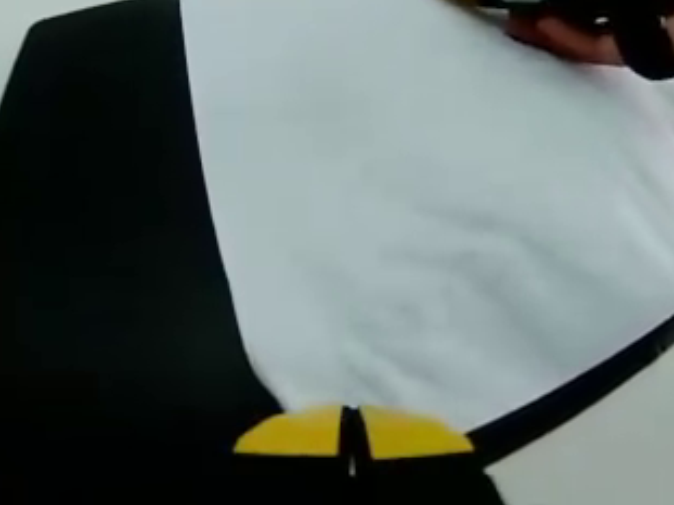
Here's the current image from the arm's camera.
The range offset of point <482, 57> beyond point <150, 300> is 90 millimeters.
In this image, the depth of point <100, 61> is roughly 215 millimeters.
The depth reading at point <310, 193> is 171 millimeters.
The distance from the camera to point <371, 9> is 257 millimeters.
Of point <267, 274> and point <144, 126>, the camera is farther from point <144, 126>.
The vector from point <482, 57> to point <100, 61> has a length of 217 millimeters.
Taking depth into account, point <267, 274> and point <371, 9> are 196 millimeters apart.
